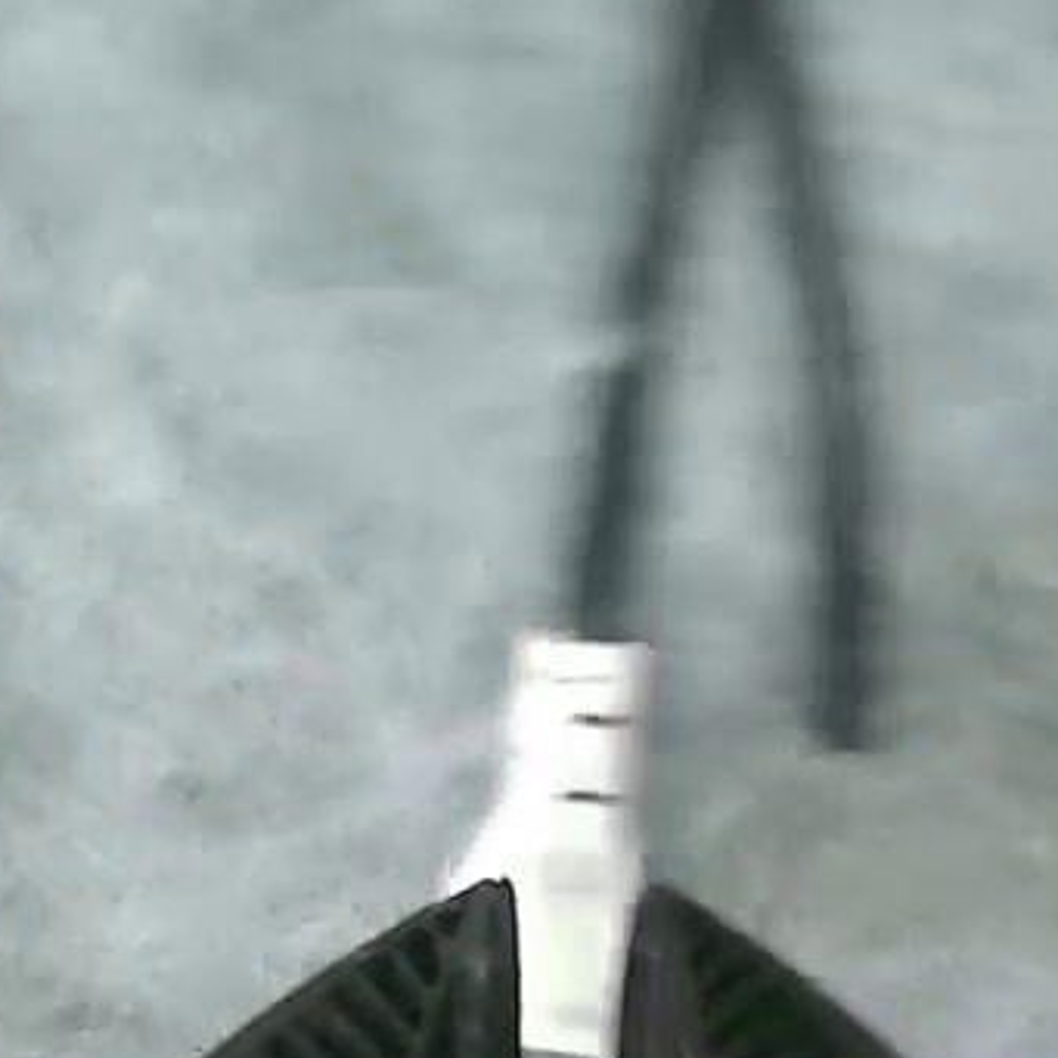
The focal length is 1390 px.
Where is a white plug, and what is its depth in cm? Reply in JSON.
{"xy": [560, 836], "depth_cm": 13.3}
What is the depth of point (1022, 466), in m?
0.128
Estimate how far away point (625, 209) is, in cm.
12.1
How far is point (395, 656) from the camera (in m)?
0.133
